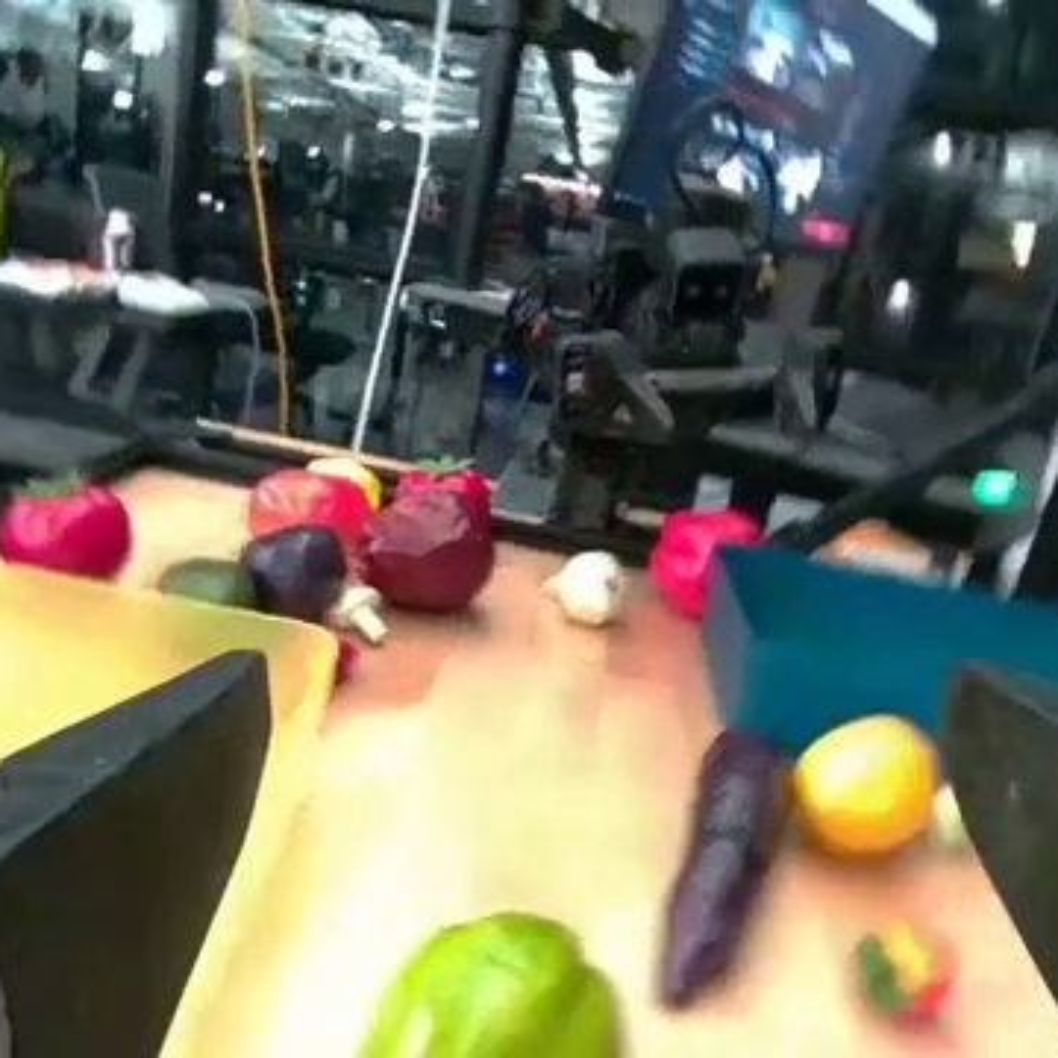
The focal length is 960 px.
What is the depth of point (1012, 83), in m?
3.12
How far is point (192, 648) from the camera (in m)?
0.41
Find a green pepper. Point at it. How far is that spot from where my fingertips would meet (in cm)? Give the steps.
Where the fingertips would meet: pixel (587, 706), depth ≈ 11.0 cm
Green pepper: pixel (492, 994), depth ≈ 24.6 cm
Ahead = object depth - fingertip depth = 24.6 - 11.0 = 13.6 cm
Right of the fingertips ≈ -1.2 cm
Down from the fingertips ≈ 9.9 cm
Total distance = √(ahead² + right² + down²) = √(13.6² + (-1.2)² + 9.9²) = 16.9 cm
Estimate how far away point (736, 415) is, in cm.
64.6
